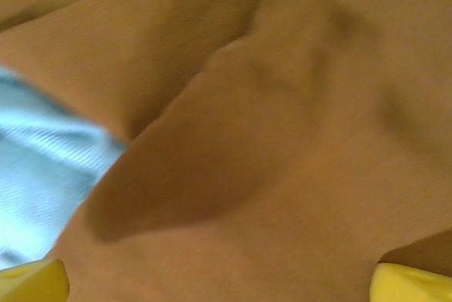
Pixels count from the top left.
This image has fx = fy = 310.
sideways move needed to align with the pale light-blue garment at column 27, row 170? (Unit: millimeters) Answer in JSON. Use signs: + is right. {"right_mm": -74}
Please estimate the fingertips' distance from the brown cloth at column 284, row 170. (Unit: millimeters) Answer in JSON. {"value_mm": 38}
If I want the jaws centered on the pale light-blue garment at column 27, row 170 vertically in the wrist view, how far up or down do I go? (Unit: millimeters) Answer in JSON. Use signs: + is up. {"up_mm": 19}
